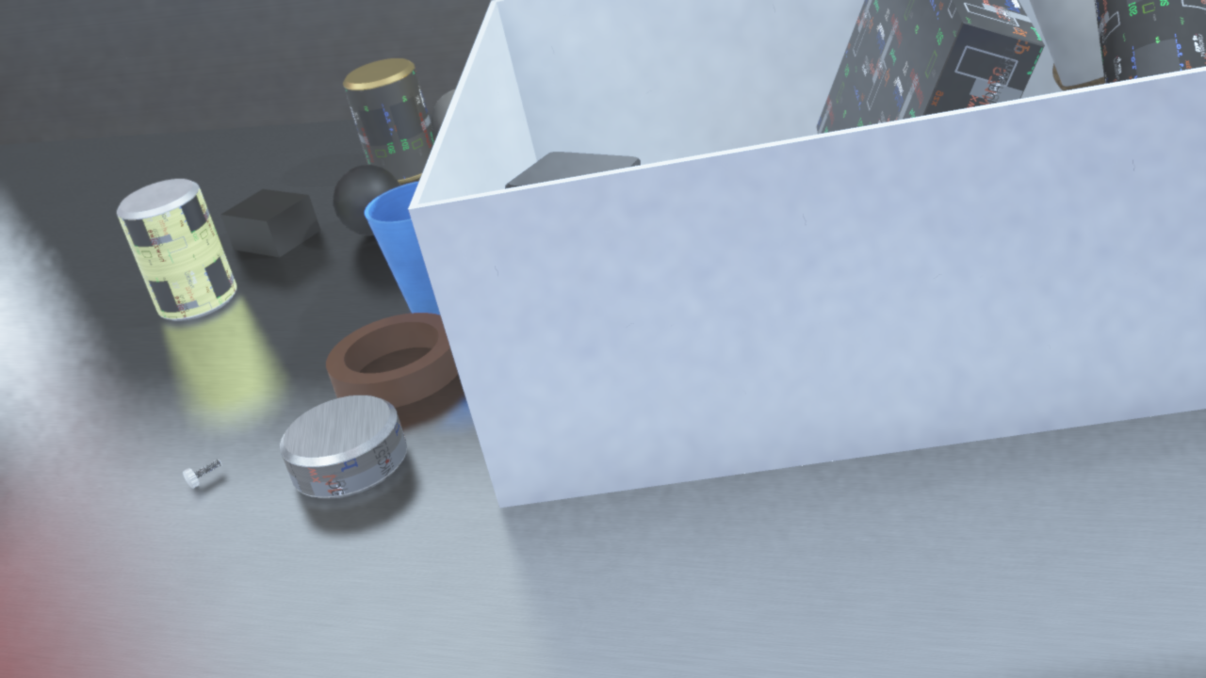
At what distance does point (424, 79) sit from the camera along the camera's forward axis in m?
1.87

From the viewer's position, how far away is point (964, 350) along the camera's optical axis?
0.89m

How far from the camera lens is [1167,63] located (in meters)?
0.89

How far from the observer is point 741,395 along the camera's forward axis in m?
0.91

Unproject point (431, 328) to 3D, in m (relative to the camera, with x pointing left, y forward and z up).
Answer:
(0.135, 1.164, 0.009)

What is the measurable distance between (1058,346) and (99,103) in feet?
5.18

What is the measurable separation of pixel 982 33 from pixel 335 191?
27.76 inches

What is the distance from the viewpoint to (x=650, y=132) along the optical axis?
125.2 cm

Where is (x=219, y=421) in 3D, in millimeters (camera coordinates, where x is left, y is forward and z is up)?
(300, 1151, -64)

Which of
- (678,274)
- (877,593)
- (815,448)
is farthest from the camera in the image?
(815,448)

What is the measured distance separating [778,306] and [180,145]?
1.09 metres

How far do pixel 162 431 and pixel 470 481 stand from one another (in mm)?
299

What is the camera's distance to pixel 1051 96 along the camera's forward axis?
80.6cm

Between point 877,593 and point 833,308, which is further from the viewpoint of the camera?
point 833,308

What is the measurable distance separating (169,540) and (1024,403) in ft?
1.90

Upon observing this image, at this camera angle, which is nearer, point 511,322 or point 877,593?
point 877,593

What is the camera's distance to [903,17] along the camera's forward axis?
991 mm

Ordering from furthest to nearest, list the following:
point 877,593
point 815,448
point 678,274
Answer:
point 815,448, point 678,274, point 877,593

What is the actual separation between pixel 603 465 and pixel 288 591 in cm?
21.6

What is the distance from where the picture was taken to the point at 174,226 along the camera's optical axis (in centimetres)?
128.1

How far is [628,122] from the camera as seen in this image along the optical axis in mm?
1249

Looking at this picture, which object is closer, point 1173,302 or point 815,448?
point 1173,302

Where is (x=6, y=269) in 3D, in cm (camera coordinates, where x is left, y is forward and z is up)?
(62.1, 153.0, 7.2)
